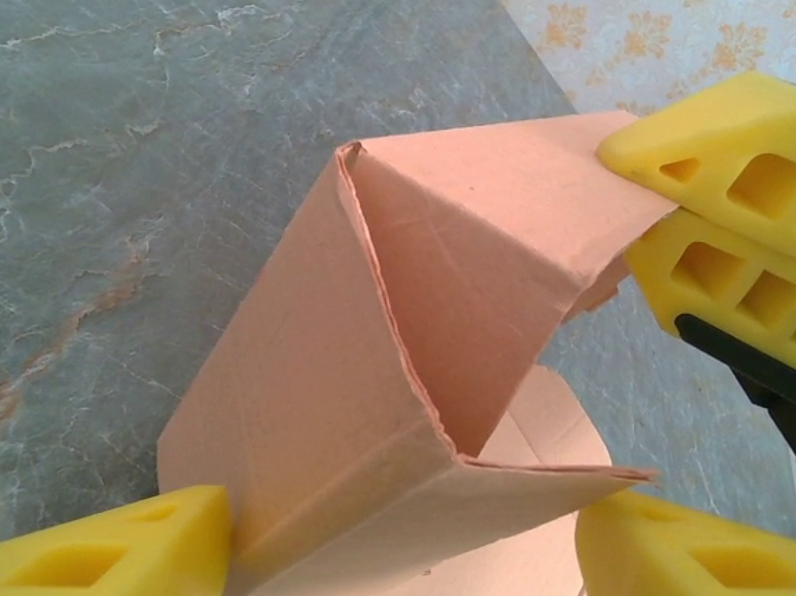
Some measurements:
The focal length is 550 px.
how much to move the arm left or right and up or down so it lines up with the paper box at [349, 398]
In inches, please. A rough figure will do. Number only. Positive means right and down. 0, -1
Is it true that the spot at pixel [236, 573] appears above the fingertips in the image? no
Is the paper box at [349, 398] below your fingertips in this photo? no
